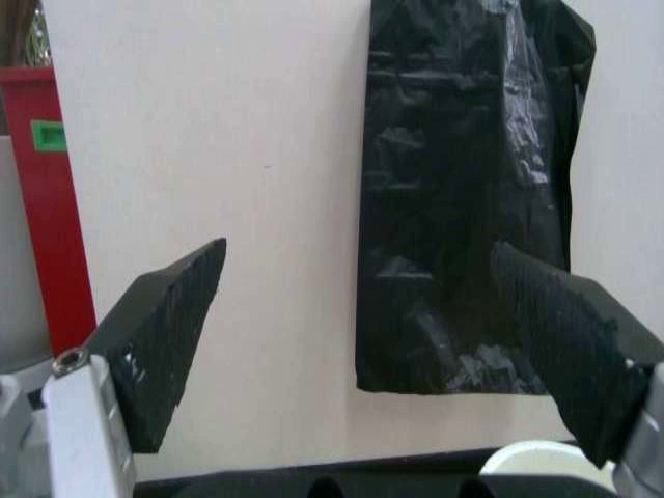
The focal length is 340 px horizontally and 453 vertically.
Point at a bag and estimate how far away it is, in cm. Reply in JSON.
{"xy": [478, 82], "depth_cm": 44.3}
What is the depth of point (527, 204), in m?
0.471
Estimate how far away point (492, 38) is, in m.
0.438
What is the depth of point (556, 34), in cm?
45.9
